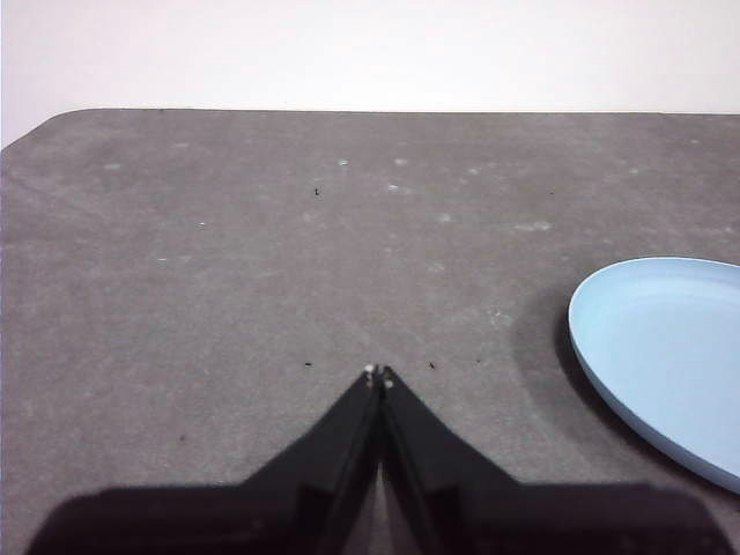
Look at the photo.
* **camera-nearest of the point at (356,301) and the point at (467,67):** the point at (356,301)
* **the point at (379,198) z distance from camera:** 50.4 cm
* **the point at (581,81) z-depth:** 76.4 cm
